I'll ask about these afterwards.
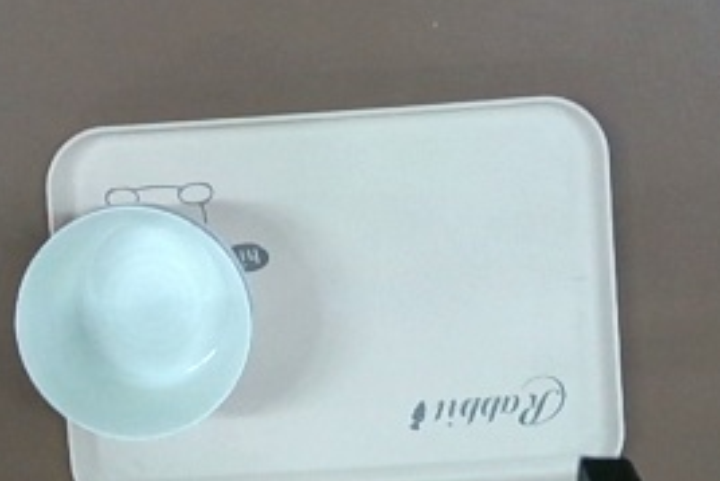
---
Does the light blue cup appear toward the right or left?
left
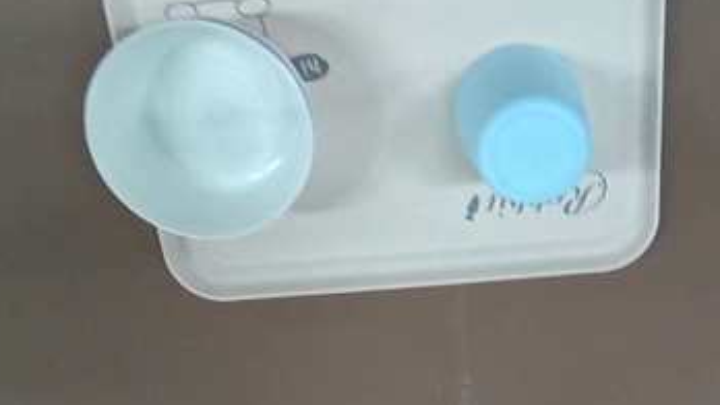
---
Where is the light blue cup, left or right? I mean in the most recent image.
right
